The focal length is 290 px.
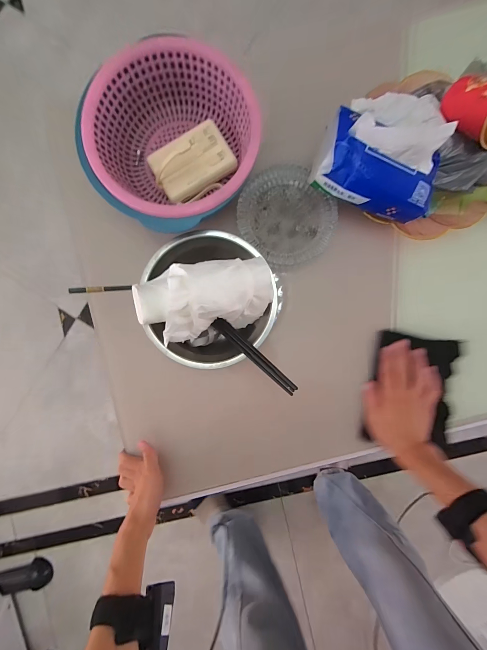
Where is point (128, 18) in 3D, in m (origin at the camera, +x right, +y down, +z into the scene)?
(-0.407, -1.088, 1.027)

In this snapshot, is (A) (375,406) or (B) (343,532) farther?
(B) (343,532)

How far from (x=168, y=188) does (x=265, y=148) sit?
158.0 cm

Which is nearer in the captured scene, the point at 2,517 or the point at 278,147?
the point at 2,517

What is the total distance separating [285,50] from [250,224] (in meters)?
1.493

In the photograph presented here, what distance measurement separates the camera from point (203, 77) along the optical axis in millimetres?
374

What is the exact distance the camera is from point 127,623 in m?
0.295

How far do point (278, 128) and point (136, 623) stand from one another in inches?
77.67

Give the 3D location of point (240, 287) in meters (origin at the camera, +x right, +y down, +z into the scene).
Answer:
(-0.004, -0.045, 0.341)

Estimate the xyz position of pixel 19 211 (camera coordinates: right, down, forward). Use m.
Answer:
(-0.691, -0.352, 0.894)

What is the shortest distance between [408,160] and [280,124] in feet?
5.116

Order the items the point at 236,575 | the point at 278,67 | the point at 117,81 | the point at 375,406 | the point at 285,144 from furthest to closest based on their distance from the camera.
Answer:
1. the point at 285,144
2. the point at 278,67
3. the point at 236,575
4. the point at 375,406
5. the point at 117,81

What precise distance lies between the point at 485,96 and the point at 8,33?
1325 millimetres

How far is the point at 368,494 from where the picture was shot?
0.721 metres

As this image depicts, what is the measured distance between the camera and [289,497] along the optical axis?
0.917 m

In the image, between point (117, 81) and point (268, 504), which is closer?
point (117, 81)

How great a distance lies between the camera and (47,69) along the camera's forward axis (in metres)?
0.955

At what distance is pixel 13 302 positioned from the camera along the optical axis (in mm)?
958

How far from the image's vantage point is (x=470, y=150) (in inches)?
15.58

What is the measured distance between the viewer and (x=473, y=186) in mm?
407

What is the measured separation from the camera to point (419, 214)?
390 mm

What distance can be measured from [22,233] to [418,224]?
3.557 feet

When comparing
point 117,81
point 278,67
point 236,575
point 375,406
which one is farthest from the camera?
point 278,67
